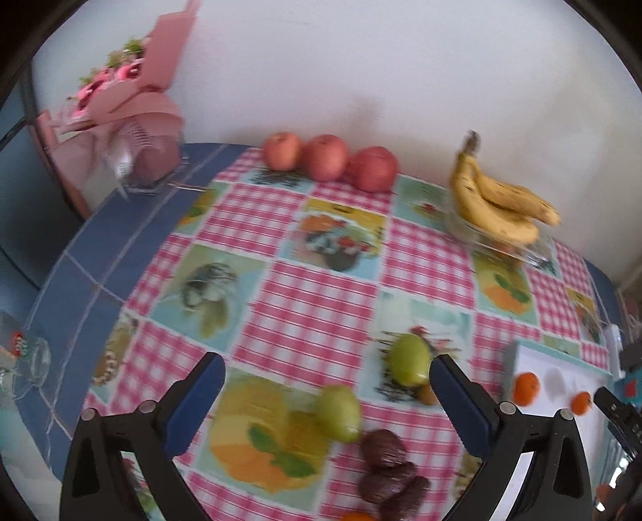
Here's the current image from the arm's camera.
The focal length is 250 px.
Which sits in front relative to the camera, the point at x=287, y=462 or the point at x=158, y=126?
The point at x=287, y=462
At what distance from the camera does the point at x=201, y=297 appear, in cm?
25.4cm
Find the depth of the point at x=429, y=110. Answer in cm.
29.8cm
